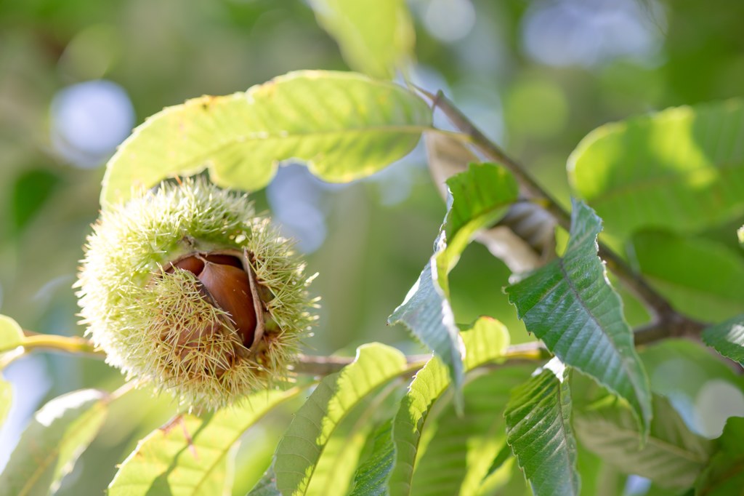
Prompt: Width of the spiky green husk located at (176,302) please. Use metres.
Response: 0.066 m

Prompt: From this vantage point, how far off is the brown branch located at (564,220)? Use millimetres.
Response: 324 mm

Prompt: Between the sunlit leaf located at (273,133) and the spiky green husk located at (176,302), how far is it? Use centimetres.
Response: 7.0 cm

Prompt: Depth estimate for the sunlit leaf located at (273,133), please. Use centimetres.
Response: 33.2 cm

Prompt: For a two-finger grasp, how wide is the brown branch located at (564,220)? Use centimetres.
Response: 0.5 cm

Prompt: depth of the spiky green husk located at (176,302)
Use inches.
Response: 11.4 in

